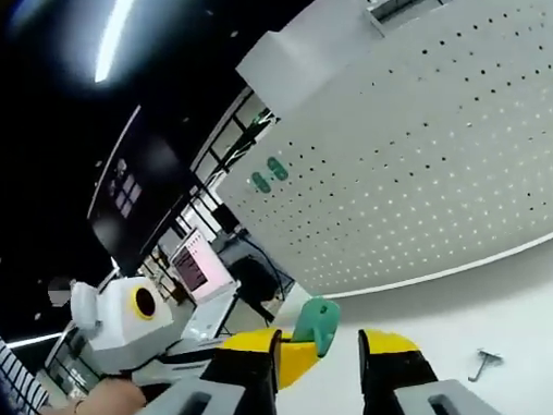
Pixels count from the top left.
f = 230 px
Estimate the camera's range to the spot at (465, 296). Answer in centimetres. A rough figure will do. 25 cm from the camera.
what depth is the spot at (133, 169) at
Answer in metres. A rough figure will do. Somewhere near 0.65 m.
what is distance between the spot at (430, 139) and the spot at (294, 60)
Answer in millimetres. My estimate is 2897 mm.
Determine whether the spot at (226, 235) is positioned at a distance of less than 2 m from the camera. No
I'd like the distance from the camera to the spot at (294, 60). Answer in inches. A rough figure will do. Approximately 99 in.
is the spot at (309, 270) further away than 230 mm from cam Yes
